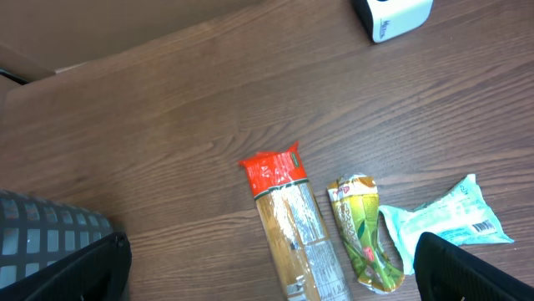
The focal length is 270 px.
[request] For the fingers to point straight at the long pasta packet at (309, 267), how much horizontal and vertical travel is needed? Roughly is fine. Say it as you would aloud.
[reply] Five centimetres right and twenty centimetres down
[request] If I'm looking through this camera, how far away is the long pasta packet at (309, 267)? Roughly is fine. Say it as you would aloud.
[reply] Thirty-three centimetres
